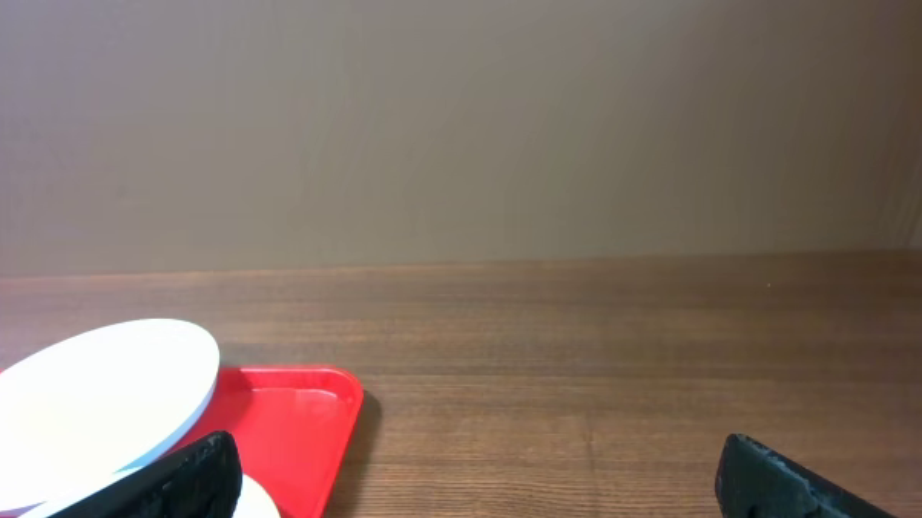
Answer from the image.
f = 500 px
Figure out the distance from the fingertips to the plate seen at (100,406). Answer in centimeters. 42.7 centimeters
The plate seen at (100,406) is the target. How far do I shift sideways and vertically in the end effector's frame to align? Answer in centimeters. left by 30.2 centimeters; down by 18.7 centimeters
